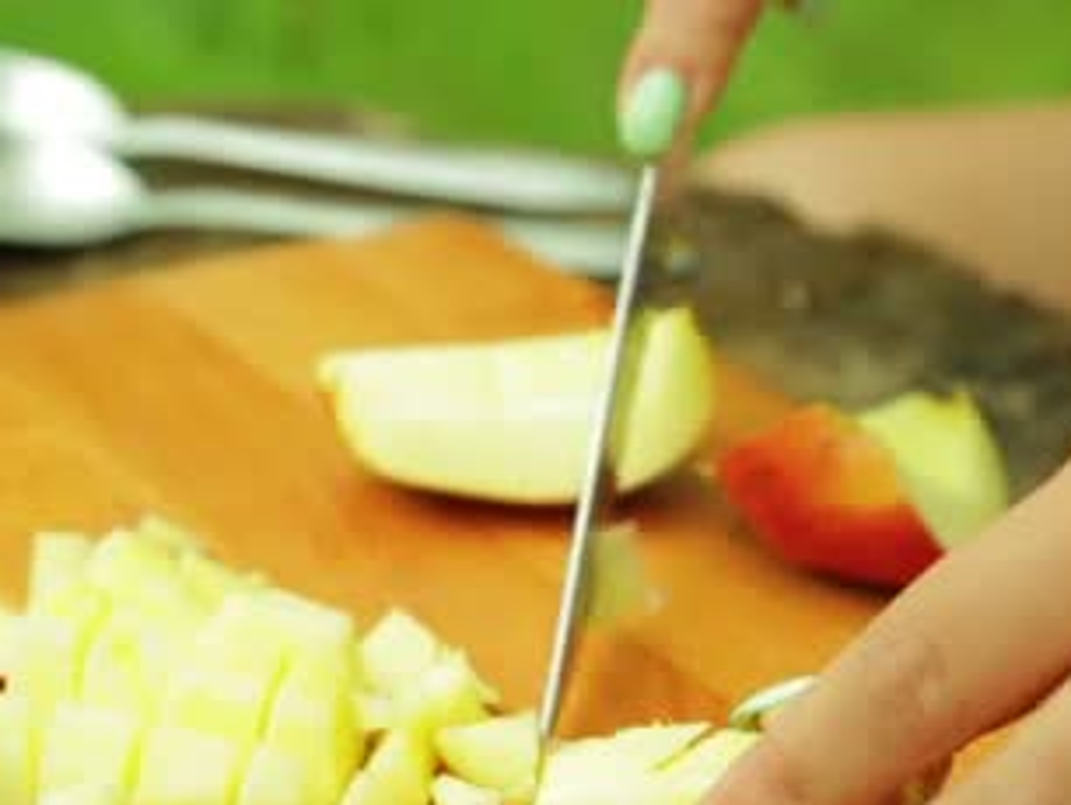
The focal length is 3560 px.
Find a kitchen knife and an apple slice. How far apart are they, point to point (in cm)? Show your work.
Kitchen knife: at (600, 463), depth ≈ 59.3 cm
Apple slice: at (519, 411), depth ≈ 65.6 cm
Offset in the image plane ≈ 1.6 cm
Depth offset = 65.6 - 59.3 = 6.3 cm
Straight-line distance = sqrt(offset in the image plane^2 + depth offset^2) = sqrt(1.6^2 + 6.3^2) = 6.5 cm
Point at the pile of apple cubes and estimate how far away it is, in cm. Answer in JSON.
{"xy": [187, 722], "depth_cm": 57.1}
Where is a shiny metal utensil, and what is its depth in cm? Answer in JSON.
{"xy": [131, 204], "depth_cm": 81.1}
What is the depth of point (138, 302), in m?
0.731
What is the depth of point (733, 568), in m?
0.644
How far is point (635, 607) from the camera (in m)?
0.629
